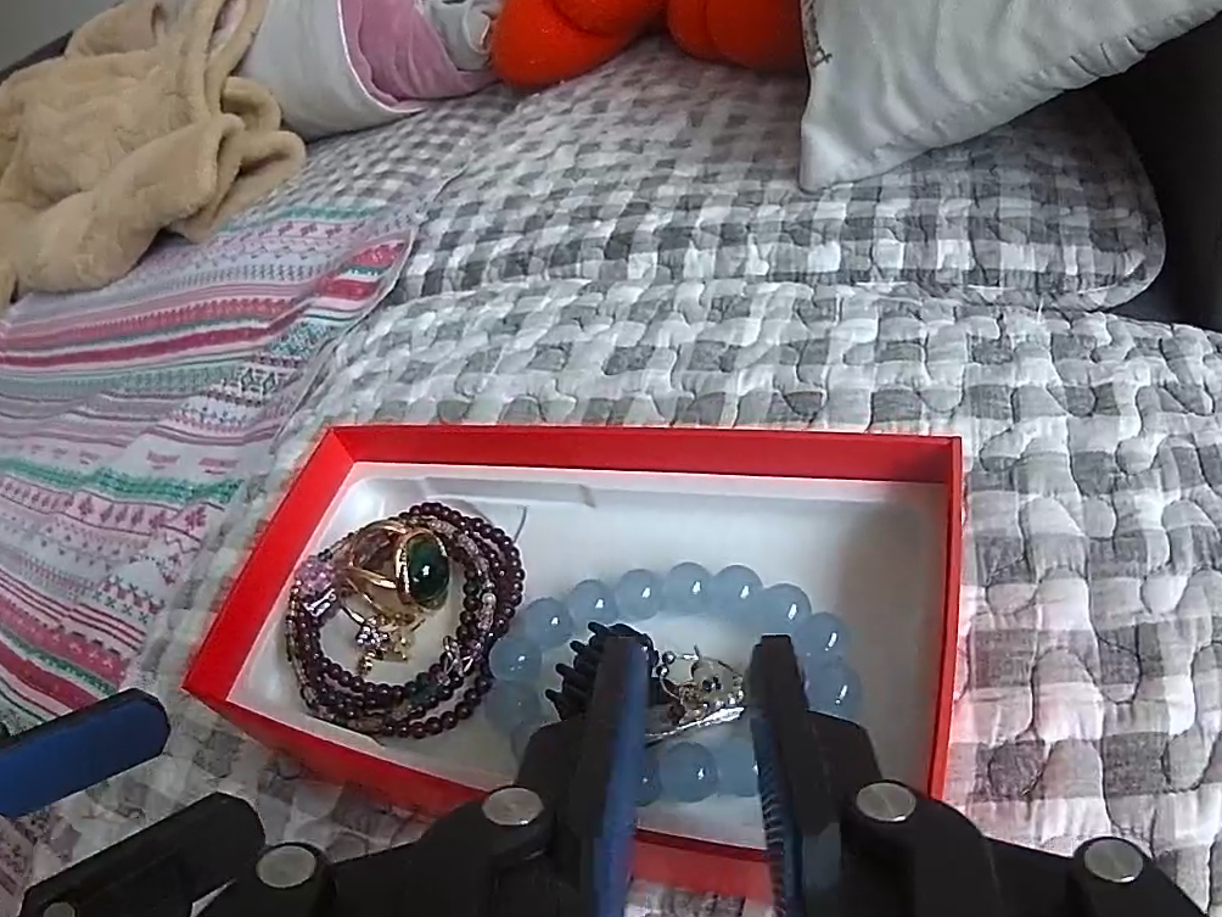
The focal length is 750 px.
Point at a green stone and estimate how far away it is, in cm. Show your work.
Pixel: (429, 570)
Opposite edges: (426, 532), (426, 607)
Size in pixels = 607 - 532 = 75 px
Actual size ~ 1.9 cm
Depth = focal length * actual size / size in pixels = 750 * 1.9 / 75 = 19.0 cm
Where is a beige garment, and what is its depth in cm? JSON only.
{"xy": [117, 140], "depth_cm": 68.1}
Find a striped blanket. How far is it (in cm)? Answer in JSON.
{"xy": [104, 426], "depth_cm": 48.4}
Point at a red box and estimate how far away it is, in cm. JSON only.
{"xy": [807, 476], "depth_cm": 17.3}
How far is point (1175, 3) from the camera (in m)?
0.214
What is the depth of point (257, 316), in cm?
50.5
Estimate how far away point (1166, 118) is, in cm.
29.4
